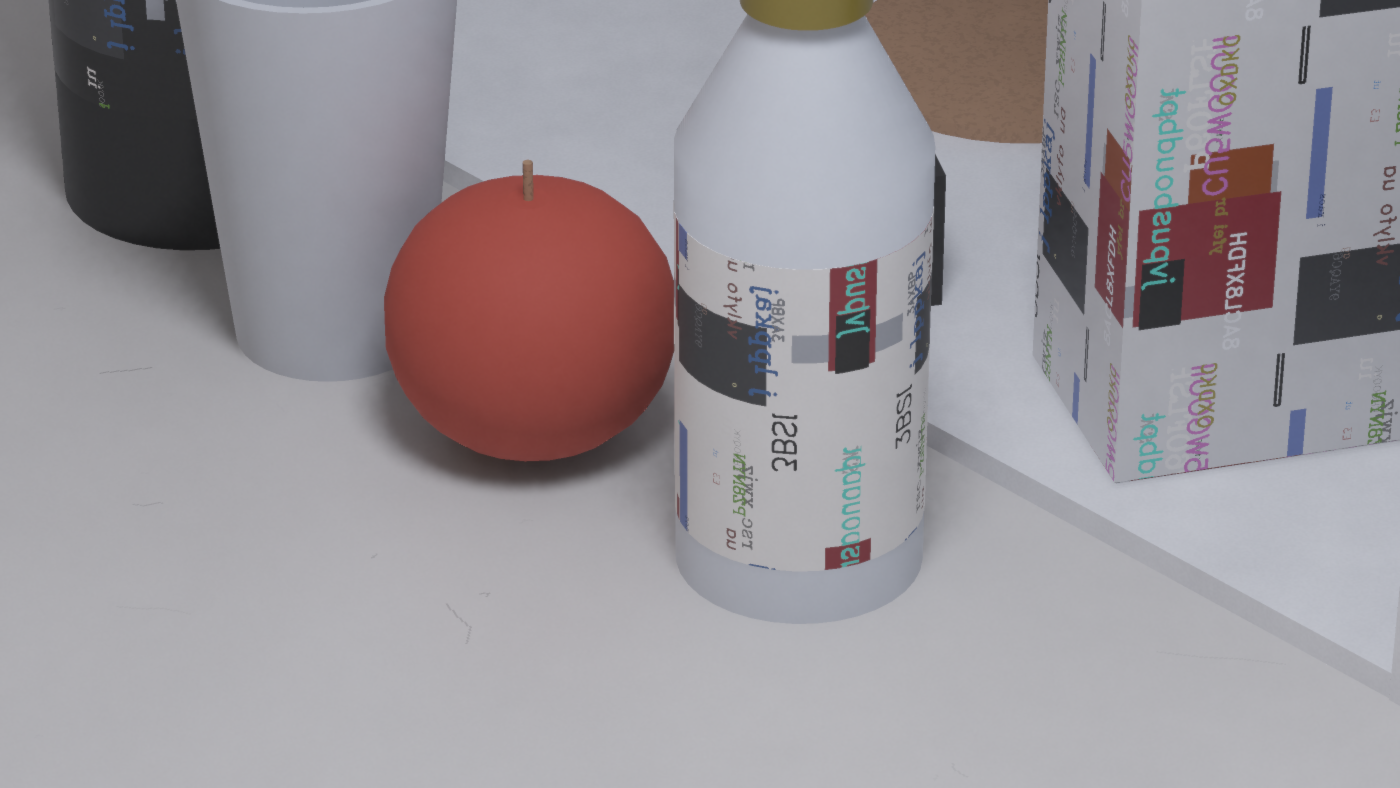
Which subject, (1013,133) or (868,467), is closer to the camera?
(868,467)

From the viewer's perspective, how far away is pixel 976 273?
1.204 meters

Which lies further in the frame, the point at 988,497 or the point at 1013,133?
the point at 1013,133

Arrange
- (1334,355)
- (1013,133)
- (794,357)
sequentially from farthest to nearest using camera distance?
(1013,133), (1334,355), (794,357)

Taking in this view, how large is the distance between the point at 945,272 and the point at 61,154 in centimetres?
25.4

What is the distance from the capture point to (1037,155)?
1.258 m

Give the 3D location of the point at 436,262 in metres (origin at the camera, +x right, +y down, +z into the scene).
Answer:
(-0.064, -0.032, 1.108)

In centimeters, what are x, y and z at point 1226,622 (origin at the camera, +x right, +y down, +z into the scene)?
(12.4, 5.4, 108.0)

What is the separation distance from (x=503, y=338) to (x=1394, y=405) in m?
0.221

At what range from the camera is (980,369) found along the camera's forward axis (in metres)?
1.163

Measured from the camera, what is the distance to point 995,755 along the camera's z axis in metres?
1.035

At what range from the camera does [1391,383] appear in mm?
1123

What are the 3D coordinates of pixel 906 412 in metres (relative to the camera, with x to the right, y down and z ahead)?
(0.048, 0.004, 1.062)

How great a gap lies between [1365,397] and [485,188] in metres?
0.222

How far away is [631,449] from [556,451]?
0.101ft

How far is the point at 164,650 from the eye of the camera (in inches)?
42.12

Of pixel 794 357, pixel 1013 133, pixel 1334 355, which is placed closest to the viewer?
pixel 794 357

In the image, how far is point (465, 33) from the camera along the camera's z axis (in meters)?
1.320

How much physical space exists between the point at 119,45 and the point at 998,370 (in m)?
0.246

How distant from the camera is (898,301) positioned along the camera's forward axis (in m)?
1.043

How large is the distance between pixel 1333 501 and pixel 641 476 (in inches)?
6.69

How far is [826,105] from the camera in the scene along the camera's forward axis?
101.8 centimetres
